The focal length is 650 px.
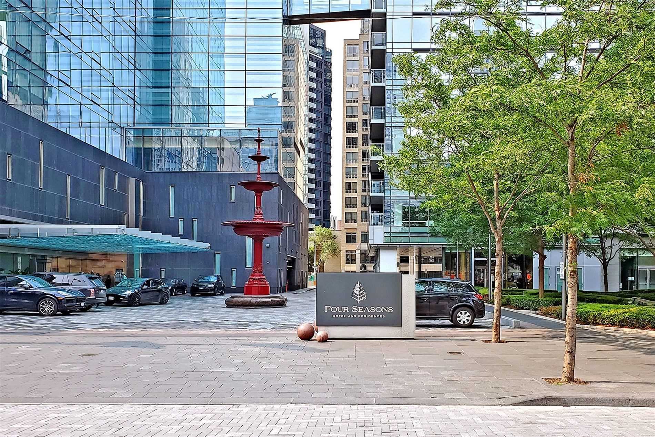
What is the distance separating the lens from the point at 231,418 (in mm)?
8695

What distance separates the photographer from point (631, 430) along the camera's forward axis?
26.7 ft

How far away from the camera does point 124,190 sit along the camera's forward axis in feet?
157

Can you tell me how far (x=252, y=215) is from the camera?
53062mm

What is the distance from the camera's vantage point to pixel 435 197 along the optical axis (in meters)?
22.8

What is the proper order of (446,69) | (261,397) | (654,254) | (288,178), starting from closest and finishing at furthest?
(261,397)
(446,69)
(654,254)
(288,178)

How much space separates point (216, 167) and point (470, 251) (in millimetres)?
21609

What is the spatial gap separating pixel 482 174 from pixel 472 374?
724 cm

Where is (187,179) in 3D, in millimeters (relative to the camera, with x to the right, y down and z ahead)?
(-11531, -3191, 53500)

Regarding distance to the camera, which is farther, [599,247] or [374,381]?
[599,247]

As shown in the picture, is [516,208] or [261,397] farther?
[516,208]

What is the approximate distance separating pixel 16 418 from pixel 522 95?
927cm

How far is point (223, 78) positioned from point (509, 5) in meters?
44.6

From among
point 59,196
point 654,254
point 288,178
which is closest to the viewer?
point 654,254

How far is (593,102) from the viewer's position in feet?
34.9

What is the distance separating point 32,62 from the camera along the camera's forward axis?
40.4 meters

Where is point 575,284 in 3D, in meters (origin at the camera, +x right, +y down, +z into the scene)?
(4.26, 1.14, 11.18)

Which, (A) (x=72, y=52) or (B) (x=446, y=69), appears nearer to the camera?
(B) (x=446, y=69)

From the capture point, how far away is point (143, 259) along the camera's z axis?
53.0 metres

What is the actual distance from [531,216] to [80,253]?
27.8 m

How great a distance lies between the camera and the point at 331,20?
61.6 metres

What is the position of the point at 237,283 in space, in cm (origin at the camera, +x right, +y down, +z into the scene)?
(-737, 529, 5297)

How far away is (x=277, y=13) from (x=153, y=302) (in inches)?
1212
